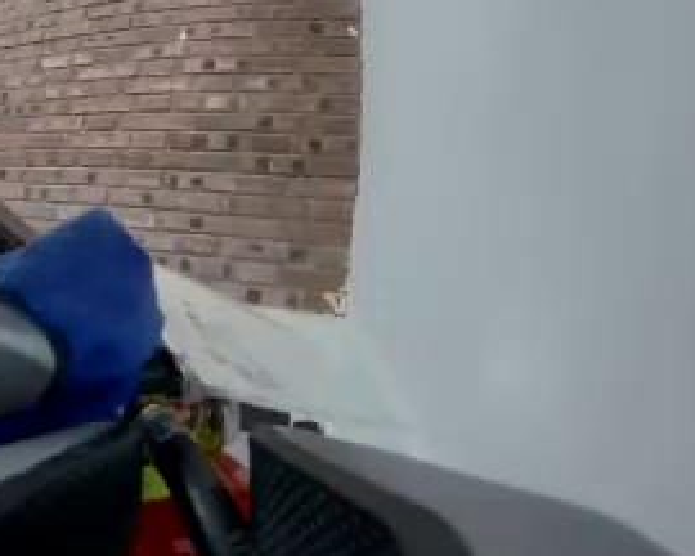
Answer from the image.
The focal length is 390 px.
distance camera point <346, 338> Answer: about 96.0 centimetres
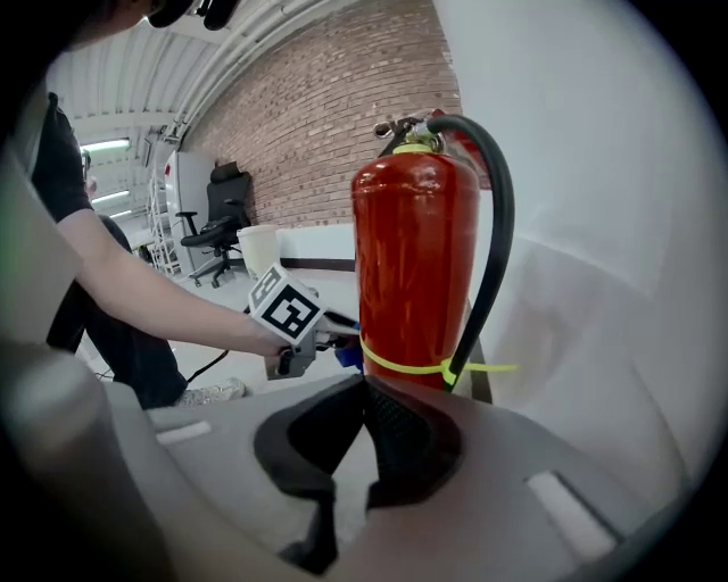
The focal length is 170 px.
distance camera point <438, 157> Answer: about 10.7 centimetres
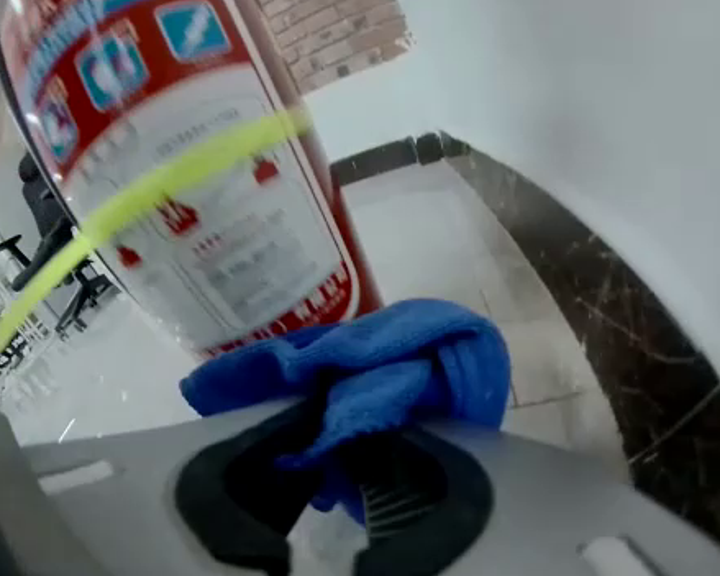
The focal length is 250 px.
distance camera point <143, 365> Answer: about 37.6 centimetres
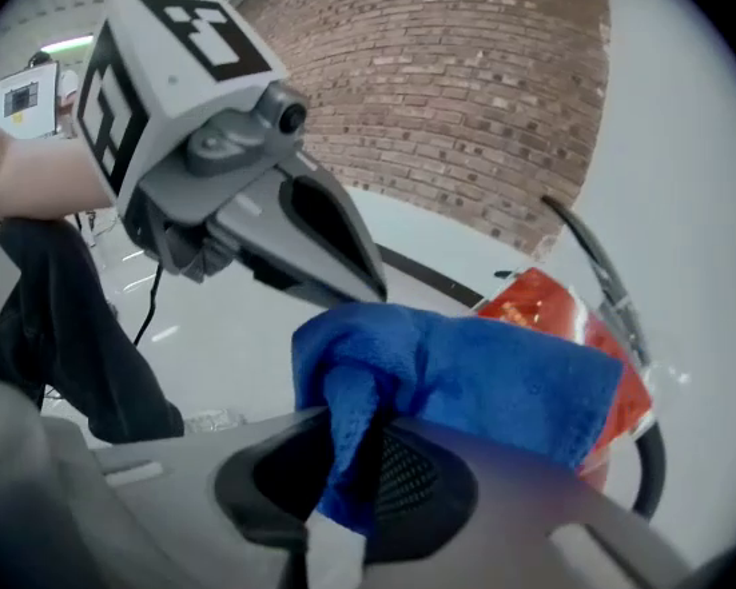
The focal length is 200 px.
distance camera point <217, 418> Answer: about 31.1 centimetres
